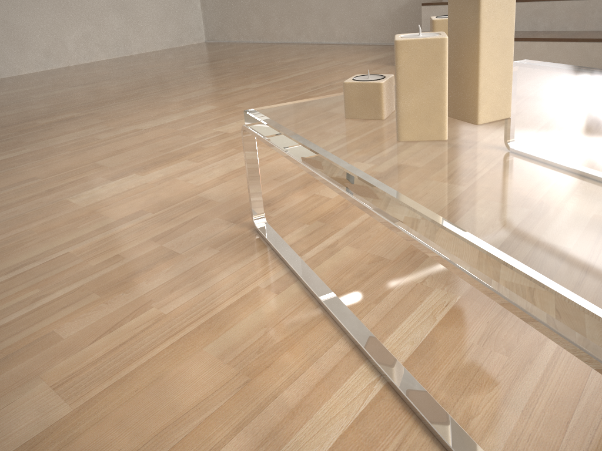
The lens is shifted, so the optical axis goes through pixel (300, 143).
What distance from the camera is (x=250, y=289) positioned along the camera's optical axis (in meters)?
0.83

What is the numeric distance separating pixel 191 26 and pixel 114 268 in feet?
13.2

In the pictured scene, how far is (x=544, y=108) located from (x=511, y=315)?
0.31 meters

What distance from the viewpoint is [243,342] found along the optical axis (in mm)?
711

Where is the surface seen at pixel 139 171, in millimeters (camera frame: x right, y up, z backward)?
(-449, -79, -1431)

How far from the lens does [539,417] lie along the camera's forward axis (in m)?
0.55

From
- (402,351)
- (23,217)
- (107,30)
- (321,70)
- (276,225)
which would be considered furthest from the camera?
(107,30)

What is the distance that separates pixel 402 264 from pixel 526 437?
0.35 metres

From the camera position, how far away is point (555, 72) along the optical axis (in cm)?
104

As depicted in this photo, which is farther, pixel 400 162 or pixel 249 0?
pixel 249 0

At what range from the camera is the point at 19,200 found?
1295 millimetres

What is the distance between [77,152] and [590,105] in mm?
1456

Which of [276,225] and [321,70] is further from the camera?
[321,70]

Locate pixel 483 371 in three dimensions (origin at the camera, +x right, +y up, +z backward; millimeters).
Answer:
(221, -276, -623)

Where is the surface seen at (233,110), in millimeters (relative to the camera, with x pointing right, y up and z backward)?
(-271, 132, -2054)

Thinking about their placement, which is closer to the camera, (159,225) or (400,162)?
(400,162)

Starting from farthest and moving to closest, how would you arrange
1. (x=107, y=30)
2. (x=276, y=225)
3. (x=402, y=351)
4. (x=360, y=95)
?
(x=107, y=30) > (x=276, y=225) > (x=360, y=95) > (x=402, y=351)

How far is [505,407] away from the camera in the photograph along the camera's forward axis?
22.5 inches

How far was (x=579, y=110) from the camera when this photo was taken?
30.2 inches

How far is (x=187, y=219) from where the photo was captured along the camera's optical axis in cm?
110

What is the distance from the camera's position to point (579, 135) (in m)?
0.66

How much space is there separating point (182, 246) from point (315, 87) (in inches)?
57.9

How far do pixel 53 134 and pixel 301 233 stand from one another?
131 cm
